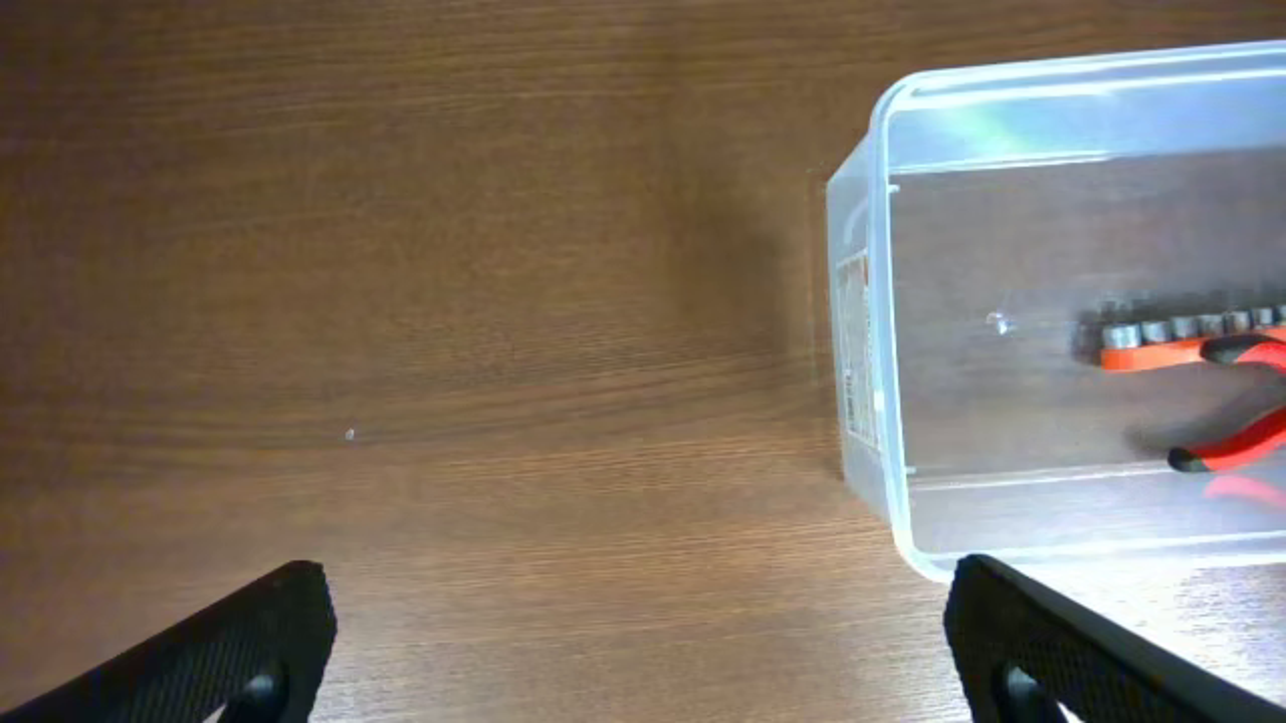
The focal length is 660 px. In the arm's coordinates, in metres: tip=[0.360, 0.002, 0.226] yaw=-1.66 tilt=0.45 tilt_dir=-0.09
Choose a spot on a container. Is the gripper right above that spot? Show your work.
Container: at (1055, 191)
Spot straight below the gripper: (644, 429)
Gap right in the picture ≈ 0.208 m
Gap up in the picture ≈ 0.121 m
Picture right, in the arm's axes = (cos(yaw), sin(yaw)) = (cos(-1.66), sin(-1.66)) = (-0.089, -0.996)
Picture up, in the arm's axes = (-sin(yaw), cos(yaw)) = (0.996, -0.089)
Move = gap right × picture right + gap up × picture up = 0.208 × (-0.089, -0.996) + 0.121 × (0.996, -0.089) = (0.102, -0.218) m
New position = tip + move = (0.360, 0.002) + (0.102, -0.218) = (0.462, -0.216) m
Length of the move = √(0.102² + (-0.218)²) = 0.241 m
Lined up (within 0.02 m)? 0.241 ≥ 0.02, so no
